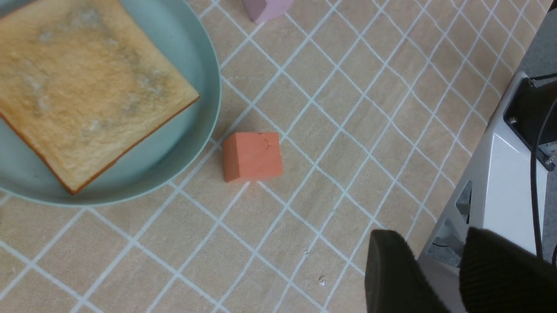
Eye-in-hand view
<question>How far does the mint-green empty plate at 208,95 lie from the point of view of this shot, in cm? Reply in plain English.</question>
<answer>I'd say 31.6cm.</answer>
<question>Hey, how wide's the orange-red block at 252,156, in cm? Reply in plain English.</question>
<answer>The orange-red block at 252,156: about 4.7cm.</answer>
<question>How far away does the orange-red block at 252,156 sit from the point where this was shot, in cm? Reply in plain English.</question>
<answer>It's about 29.7cm away.</answer>
